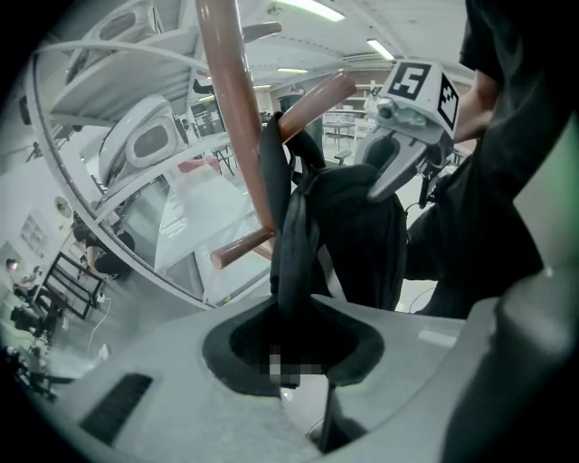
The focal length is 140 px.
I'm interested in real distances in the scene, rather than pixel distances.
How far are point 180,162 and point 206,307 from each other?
0.85 metres

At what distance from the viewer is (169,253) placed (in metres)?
0.54

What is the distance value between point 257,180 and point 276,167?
0.092ft

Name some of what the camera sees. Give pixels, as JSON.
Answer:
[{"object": "dark strap", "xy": [292, 243]}]

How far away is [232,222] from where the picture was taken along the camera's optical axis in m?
0.64

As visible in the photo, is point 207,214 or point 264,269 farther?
point 264,269

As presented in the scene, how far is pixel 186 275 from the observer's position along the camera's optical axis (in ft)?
2.89

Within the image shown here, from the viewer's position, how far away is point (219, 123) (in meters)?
0.38

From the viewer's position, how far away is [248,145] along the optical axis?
0.351 feet

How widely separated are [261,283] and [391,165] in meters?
1.08

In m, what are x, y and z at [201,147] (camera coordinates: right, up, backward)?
(-0.294, 0.264, -0.367)

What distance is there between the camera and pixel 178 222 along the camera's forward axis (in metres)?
0.72

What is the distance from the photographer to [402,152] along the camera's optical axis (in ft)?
0.42

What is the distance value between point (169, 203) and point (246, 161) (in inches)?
52.14

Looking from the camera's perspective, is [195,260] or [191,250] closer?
[191,250]

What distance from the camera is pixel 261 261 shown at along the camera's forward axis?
1064 mm

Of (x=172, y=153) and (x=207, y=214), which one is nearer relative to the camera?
(x=172, y=153)

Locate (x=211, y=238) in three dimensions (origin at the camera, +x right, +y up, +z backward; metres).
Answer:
(-0.379, -0.054, -0.602)
